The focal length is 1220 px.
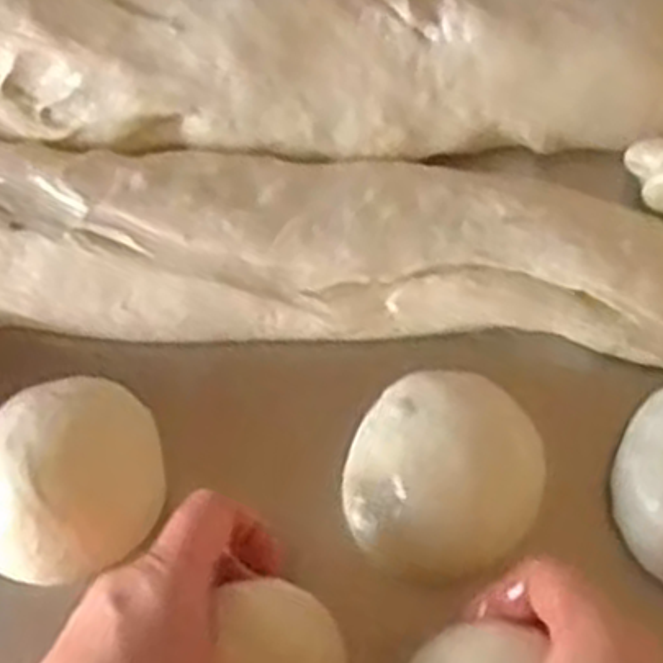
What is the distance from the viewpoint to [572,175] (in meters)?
0.556

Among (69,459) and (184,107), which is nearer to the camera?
(69,459)

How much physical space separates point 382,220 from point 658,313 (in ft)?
0.401

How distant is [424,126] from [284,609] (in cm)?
21.3

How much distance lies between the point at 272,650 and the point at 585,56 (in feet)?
0.913

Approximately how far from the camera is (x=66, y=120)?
0.537 meters

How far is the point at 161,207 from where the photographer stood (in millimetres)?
510

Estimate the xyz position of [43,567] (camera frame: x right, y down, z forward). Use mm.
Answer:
(-111, 90, 489)

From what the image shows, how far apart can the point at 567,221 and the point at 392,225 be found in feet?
0.241

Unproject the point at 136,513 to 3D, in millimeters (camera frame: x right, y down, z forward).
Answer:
(-77, 71, 499)

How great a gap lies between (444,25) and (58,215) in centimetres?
18.3

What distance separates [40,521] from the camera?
47.4 cm

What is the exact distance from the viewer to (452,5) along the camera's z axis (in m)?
0.521

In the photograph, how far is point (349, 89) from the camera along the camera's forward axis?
1.736 feet

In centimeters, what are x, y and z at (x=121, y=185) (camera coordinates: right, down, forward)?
(-8.8, -6.1, 51.6)

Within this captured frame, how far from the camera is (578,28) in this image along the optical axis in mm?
526

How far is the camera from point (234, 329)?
51.8 centimetres

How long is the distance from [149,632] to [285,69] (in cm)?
24.6

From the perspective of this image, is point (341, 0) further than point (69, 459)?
Yes

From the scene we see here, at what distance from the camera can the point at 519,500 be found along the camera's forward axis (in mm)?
491
